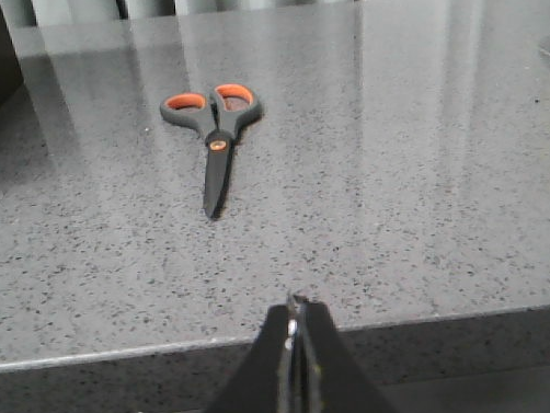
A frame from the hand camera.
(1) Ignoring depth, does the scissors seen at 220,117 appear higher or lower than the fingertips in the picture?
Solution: higher
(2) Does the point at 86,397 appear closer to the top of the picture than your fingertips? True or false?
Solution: false
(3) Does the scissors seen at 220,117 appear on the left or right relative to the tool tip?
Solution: left
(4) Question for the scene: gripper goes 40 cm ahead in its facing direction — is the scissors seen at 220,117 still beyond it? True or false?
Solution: false
